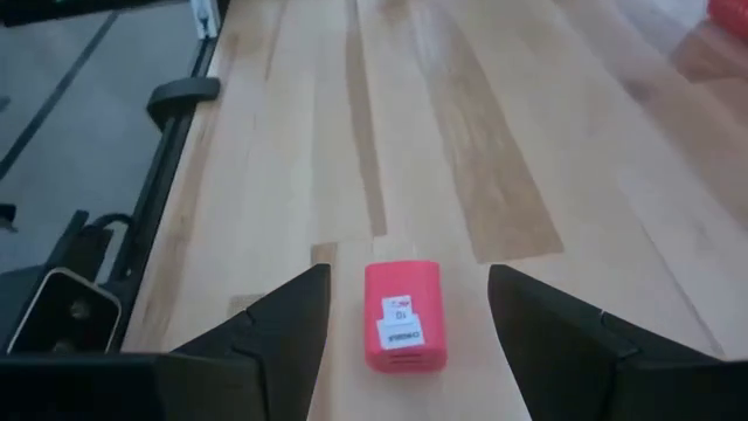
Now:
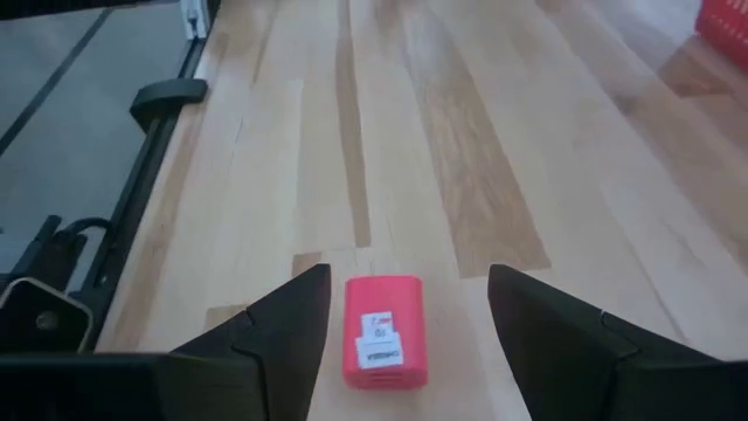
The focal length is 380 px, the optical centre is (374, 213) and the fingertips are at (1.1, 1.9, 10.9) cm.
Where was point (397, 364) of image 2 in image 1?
[418, 344]
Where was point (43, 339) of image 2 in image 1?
[78, 328]
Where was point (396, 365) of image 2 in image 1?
[417, 345]
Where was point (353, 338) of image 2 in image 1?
[374, 321]
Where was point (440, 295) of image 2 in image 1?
[457, 278]
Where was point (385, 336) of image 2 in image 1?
[405, 318]
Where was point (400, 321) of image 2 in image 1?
[419, 304]
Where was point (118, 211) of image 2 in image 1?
[139, 207]
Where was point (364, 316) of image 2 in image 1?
[384, 299]
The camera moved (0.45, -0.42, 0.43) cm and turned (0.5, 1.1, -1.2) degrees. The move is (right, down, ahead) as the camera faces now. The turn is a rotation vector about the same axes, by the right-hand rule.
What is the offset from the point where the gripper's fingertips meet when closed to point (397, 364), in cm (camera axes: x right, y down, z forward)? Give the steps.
Match in image 1: (418, 344)
Lens distortion: small
Corrected for the turn = (418, 344) rotated by (-0.5, -1.1, 1.2) degrees = (408, 348)
Disparity in y = 348 - 364 = -16 px
Pixels from centre = 348 - 213 = 135 px
Depth = (focal length * move down - pixels from centre * move ahead) / disparity = (380 * (-0.42) - 135 * 0.43) / (-16) = (-159.6 - 58.05) / (-16) = -217.65 / (-16) = 13.6 cm
Right of the camera = (x - centre x) * depth / focal length = (397 - 374) * 13.6 / 380 = 0.8 cm
Down from the camera = (y - centre y) * depth / focal length = (364 - 213) * 13.6 / 380 = 5.4 cm
Offset = (right, down, depth) - fingertips = (0.8, 5.4, 13.6) - (1.1, 1.9, 10.9) = (-0.3, 3.5, 2.7) cm
Would the fingertips close on that exact spot? no
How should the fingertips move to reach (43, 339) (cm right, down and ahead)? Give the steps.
Match in image 1: (78, 328)
Lens distortion: small
Corrected for the turn = (78, 328) rotated by (-0.5, -1.1, 1.2) degrees = (63, 327)
Disparity in x = 63 - 43 = 20 px
Pixels from centre = 63 - 374 = -311 px
Depth = (focal length * move right - pixels from centre * move ahead) / disparity = (380 * 0.45 - (-311) * 0.43) / 20 = (171 - (-133.73)) / 20 = 304.73 / 20 = 15.2 cm
Right of the camera ~ -13.4 cm
Down from the camera ~ 5.1 cm
Offset = (right, down, depth) - fingertips = (-13.4, 5.1, 15.2) - (1.1, 1.9, 10.9) = (-14.5, 3.2, 4.3) cm
Would the fingertips close on that exact spot? no
